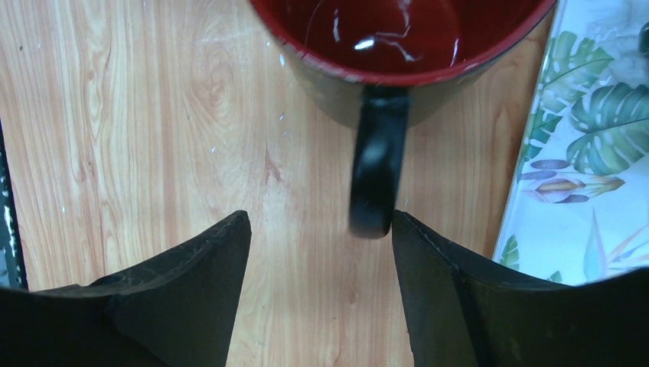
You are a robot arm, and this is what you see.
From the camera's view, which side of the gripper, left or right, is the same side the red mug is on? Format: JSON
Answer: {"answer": "right"}
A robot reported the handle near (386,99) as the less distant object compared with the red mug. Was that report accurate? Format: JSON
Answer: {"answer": "yes"}
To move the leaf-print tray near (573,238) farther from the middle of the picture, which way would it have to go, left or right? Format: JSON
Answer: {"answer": "right"}
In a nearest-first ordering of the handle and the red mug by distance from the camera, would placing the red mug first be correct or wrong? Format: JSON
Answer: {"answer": "wrong"}
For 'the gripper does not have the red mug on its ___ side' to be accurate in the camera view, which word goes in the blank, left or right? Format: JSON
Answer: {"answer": "left"}
